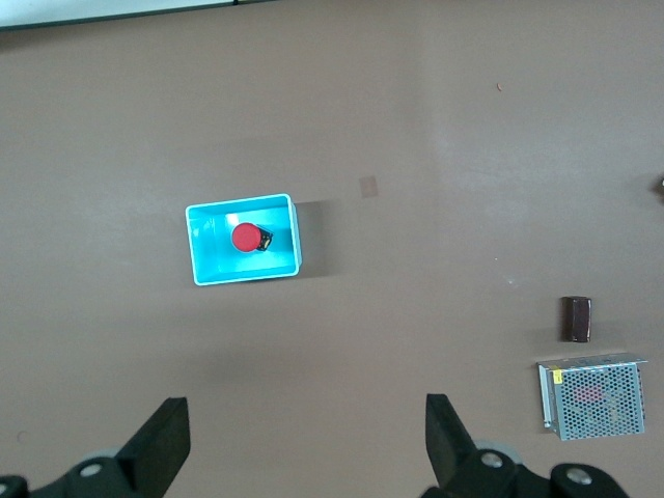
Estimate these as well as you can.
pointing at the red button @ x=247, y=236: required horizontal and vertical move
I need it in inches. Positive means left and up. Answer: [4.1, 2.1]
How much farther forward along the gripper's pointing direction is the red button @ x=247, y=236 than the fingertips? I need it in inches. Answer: 14.3
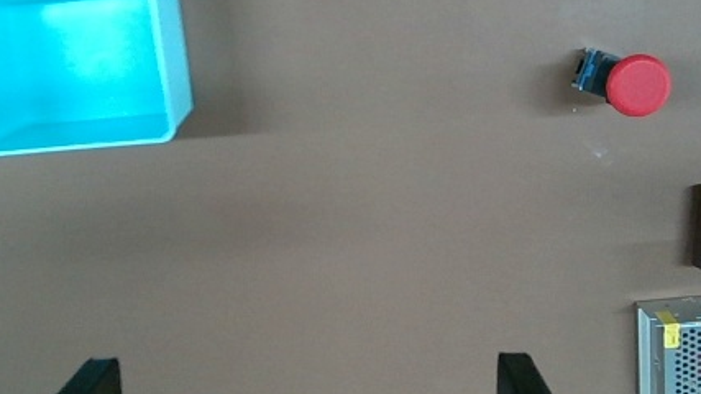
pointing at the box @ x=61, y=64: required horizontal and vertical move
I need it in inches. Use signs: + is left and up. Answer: [8.1, 3.3]
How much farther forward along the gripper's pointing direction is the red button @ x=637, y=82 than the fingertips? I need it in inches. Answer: 9.0
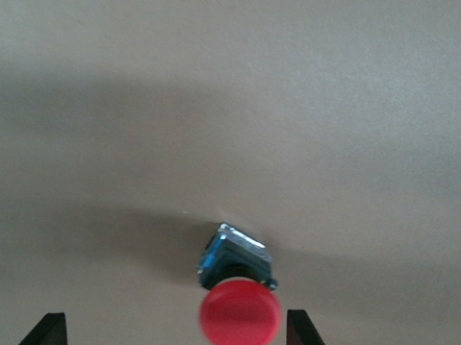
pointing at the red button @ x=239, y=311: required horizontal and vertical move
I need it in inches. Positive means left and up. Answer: [-1.1, 0.0]
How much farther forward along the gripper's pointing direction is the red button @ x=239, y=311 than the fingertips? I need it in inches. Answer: 0.3
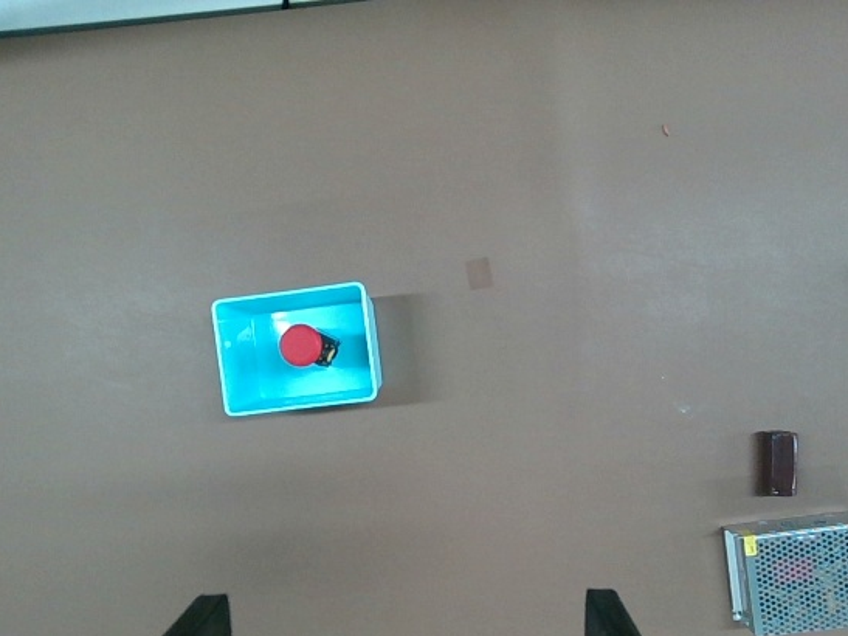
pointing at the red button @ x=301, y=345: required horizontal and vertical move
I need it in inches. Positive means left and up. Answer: [4.8, 2.3]
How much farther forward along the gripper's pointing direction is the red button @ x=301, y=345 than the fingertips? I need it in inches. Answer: 14.9
